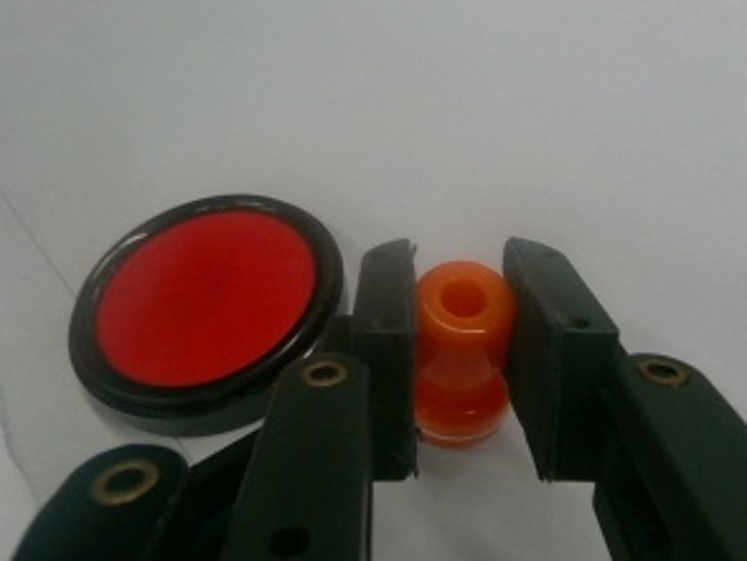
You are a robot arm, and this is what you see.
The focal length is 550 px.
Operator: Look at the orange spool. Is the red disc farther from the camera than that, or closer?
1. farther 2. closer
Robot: 1.
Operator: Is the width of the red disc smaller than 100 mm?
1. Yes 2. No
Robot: 1.
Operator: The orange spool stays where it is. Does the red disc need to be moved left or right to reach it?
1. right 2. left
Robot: 1.
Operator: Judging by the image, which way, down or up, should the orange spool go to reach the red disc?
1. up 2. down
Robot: 1.
